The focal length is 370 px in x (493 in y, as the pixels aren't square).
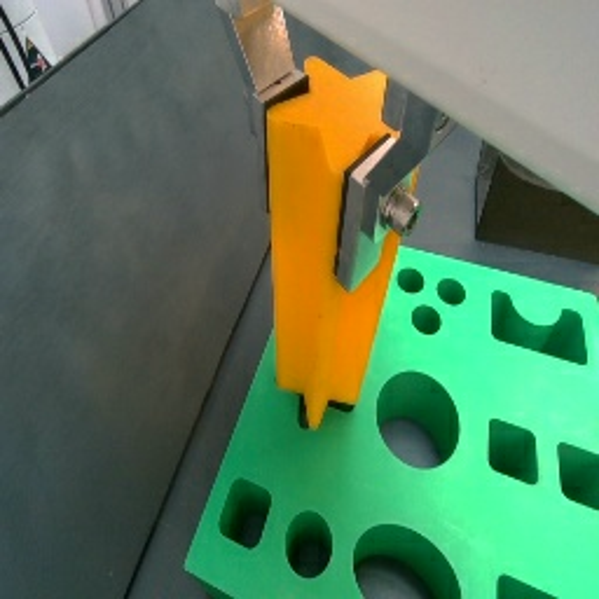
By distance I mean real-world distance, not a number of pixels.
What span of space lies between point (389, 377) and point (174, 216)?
20.8cm

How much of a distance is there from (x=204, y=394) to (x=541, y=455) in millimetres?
242

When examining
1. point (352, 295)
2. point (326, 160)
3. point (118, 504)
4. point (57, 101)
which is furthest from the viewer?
point (57, 101)

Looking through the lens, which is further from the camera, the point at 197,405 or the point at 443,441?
the point at 197,405

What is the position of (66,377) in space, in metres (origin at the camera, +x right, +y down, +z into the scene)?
(-0.150, 0.038, 0.241)

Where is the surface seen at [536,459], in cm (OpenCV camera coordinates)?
(14.8, 7.2, 21.9)

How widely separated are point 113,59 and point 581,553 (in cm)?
42.0

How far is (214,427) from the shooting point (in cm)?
30.0

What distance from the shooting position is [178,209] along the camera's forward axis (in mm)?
327

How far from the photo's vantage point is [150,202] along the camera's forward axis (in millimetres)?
311

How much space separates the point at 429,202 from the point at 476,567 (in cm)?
30.8

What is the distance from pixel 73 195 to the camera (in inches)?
10.59

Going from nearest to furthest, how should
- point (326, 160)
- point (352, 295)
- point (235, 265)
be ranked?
point (326, 160) → point (352, 295) → point (235, 265)

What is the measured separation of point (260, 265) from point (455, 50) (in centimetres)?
32.4

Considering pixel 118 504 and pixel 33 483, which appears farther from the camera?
pixel 118 504

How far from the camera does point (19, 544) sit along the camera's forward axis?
0.681 ft

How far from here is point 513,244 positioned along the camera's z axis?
37.6cm

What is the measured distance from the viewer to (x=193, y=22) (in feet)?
1.271

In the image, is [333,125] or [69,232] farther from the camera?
[69,232]

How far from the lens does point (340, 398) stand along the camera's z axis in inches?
8.45

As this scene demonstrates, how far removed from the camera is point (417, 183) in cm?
44.2

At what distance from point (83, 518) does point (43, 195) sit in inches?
6.57

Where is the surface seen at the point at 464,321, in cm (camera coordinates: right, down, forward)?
(12.9, 1.1, 27.3)
